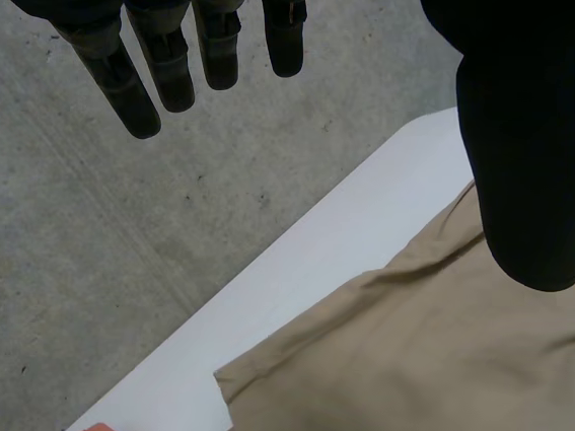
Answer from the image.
Q: From this vantage point, how far off is the spot at pixel [503, 414]?
A: 224 mm.
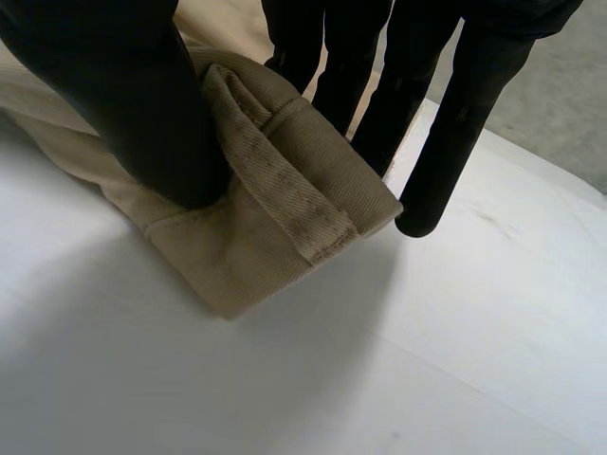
Q: From this vantage point, how far off is the spot at pixel [525, 68]?
A: 524 mm.
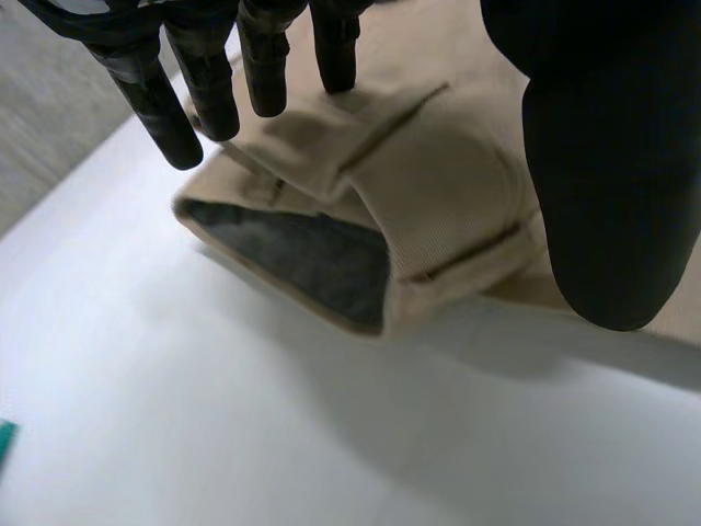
Q: From this vantage point, how far off is the spot at pixel [174, 353]?
A: 307 mm.
